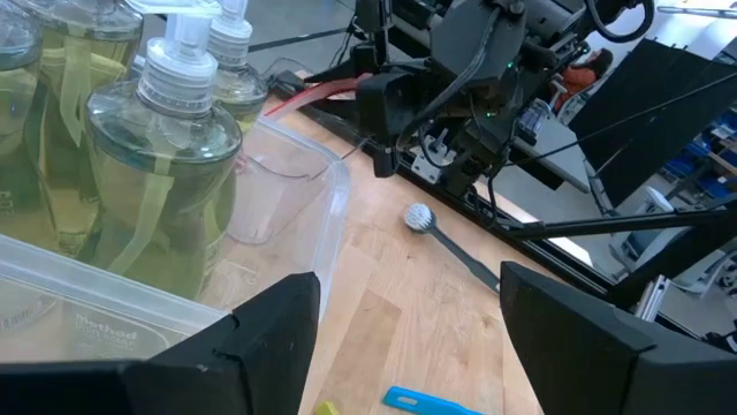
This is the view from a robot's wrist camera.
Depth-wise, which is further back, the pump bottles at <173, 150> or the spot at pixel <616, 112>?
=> The spot at pixel <616, 112>.
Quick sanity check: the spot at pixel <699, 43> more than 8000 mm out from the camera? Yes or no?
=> No.
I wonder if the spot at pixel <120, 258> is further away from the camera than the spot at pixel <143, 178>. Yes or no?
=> Yes.
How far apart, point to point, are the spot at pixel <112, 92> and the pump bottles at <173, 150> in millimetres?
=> 35 mm.
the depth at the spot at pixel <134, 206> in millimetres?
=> 163 mm.
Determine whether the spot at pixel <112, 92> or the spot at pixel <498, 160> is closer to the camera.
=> The spot at pixel <112, 92>.
